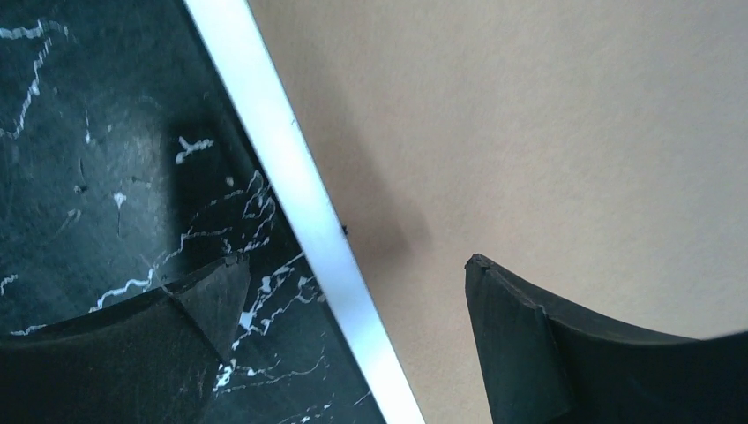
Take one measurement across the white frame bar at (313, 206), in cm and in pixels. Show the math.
Actual span ≈ 2.1 cm
Edge pixels: (288, 218), (329, 199)
Span in pixels = √((329 - 288)² + (218 - 199)²) = 45 px
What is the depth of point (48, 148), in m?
0.141
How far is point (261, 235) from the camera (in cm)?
17.4
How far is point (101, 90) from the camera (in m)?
0.141
